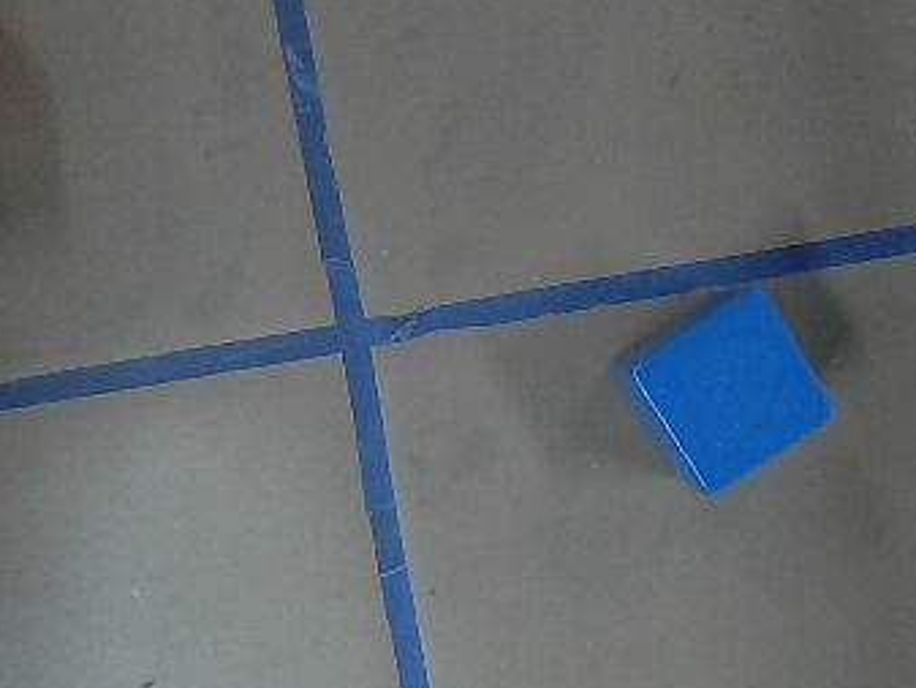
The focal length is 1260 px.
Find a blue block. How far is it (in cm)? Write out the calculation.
Pixel: (729, 390)
Edge pixels: (654, 434), (798, 346)
Size in pixels = sqrt((798 - 654)**2 + (434 - 346)**2) = 169 px
Real size ~ 5.3 cm
Depth = focal length * real size / size in pixels = 1260 * 5.3 / 169 = 39.5 cm
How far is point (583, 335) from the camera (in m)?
0.443
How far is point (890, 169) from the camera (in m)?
0.440
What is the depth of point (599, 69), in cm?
43.0
